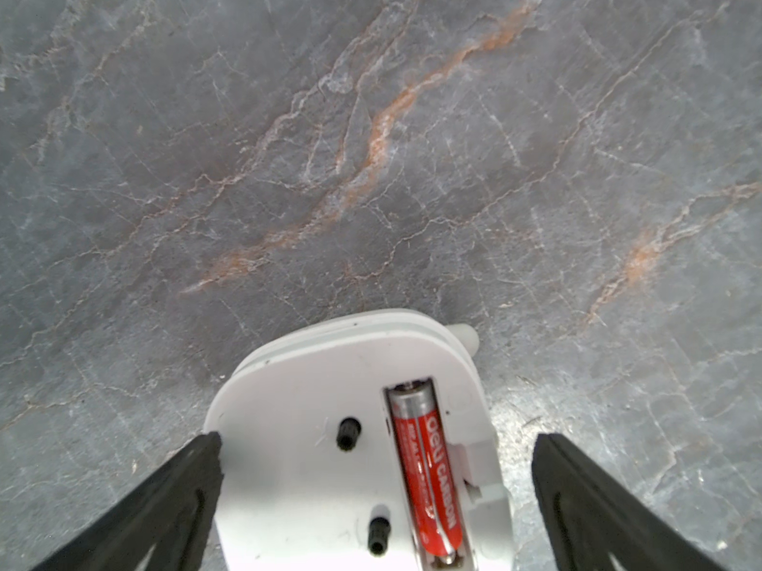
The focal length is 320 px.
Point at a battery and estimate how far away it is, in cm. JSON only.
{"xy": [417, 422], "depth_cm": 9.4}
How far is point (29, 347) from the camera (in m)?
0.140
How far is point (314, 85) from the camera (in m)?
0.130
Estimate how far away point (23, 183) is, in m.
0.137
